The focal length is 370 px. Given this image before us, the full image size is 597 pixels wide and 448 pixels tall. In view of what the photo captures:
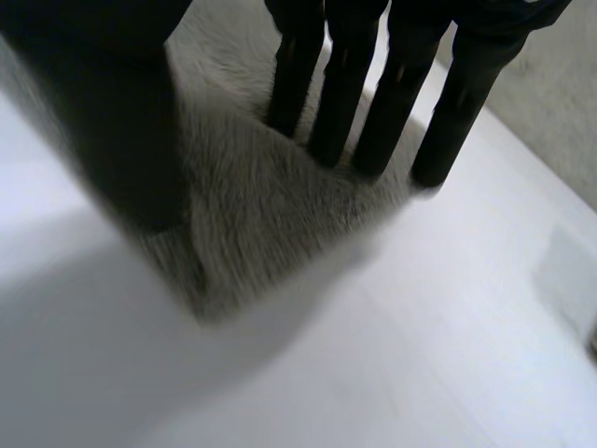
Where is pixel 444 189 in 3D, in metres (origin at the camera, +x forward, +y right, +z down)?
(0.293, 0.119, -0.025)

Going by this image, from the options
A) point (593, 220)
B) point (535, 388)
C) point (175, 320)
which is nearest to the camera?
point (175, 320)

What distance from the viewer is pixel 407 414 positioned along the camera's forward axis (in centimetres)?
14.4

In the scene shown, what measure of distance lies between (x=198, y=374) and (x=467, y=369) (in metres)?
0.134

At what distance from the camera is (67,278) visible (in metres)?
0.110

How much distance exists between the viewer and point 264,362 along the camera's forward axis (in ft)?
0.415

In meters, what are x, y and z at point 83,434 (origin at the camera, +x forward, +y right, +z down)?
(0.090, -0.052, 0.053)

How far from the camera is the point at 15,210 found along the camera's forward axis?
114 millimetres

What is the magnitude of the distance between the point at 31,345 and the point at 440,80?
0.565 m

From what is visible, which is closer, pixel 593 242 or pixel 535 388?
pixel 535 388

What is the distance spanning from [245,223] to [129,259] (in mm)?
50

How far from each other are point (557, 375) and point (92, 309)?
0.250 m

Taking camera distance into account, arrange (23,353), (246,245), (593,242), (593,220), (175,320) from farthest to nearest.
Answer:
1. (593,220)
2. (593,242)
3. (246,245)
4. (175,320)
5. (23,353)

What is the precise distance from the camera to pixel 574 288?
1.015 feet

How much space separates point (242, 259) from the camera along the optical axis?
14.9 cm

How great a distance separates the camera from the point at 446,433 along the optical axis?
14.8 cm

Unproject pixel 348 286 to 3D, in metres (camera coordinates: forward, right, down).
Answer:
(0.171, 0.025, 0.030)

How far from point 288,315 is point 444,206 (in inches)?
7.08

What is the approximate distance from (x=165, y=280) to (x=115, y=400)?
4.0 centimetres

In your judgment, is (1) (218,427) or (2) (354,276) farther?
(2) (354,276)

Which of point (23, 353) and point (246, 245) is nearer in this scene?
point (23, 353)

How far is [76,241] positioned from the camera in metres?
0.118

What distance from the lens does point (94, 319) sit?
107 mm
